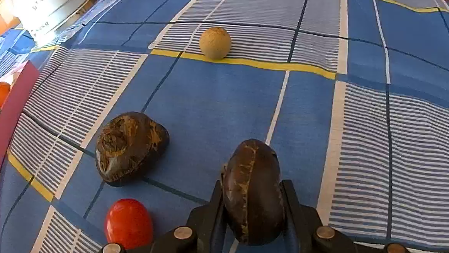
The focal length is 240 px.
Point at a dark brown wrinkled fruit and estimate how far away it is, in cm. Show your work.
Location: (254, 164)
Opposite edges: (222, 196), (281, 188)
Span in the image = sqrt((281 - 222)**2 + (196 - 188)**2) = 60 px
Real span ~ 2.4 cm
Depth = focal length * real span / span in the image = 240 * 2.4 / 60 = 9.6 cm
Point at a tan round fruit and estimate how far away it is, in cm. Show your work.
Location: (215, 43)
Opposite edges: (202, 53), (229, 34)
Span in the image = sqrt((229 - 202)**2 + (53 - 34)**2) = 33 px
Real span ~ 2.6 cm
Depth = focal length * real span / span in the image = 240 * 2.6 / 33 = 18.9 cm
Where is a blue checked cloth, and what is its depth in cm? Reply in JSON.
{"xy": [412, 125], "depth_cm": 13.4}
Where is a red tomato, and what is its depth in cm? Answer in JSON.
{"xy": [128, 222], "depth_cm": 9.7}
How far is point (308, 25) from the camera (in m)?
0.198
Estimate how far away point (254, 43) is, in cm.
18.9
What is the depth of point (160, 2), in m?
0.259
